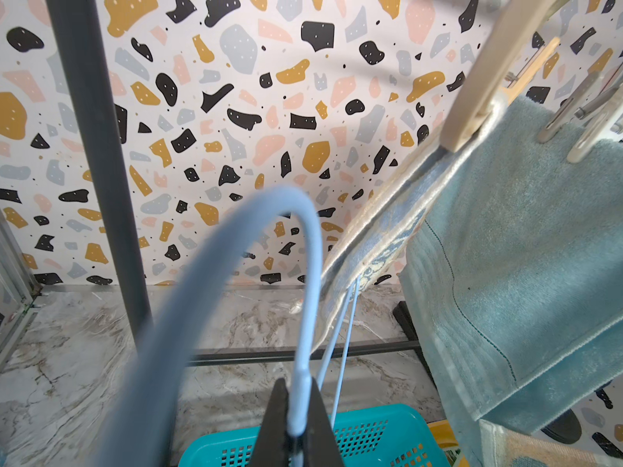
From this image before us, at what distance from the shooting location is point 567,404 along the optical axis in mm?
248

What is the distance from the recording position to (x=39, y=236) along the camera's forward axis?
467mm

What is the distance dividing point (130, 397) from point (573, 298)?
0.324m

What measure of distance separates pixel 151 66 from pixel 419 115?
1.573ft

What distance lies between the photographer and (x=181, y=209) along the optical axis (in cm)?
49.9

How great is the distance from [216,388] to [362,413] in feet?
0.842

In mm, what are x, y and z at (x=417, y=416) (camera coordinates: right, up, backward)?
(158, -259, -398)

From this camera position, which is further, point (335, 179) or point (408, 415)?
point (335, 179)

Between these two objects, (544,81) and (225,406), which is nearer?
(225,406)

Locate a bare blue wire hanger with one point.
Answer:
(312, 283)

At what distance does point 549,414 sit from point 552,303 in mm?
100

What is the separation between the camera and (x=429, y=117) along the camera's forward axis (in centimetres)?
55.9

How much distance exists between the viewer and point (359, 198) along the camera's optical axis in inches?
24.44

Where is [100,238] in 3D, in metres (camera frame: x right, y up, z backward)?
(-0.432, -0.009, -0.500)

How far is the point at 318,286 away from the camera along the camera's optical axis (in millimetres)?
77

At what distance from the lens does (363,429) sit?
0.394 m

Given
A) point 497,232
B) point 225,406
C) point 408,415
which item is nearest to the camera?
point 497,232

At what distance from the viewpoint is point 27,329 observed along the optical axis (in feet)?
1.460
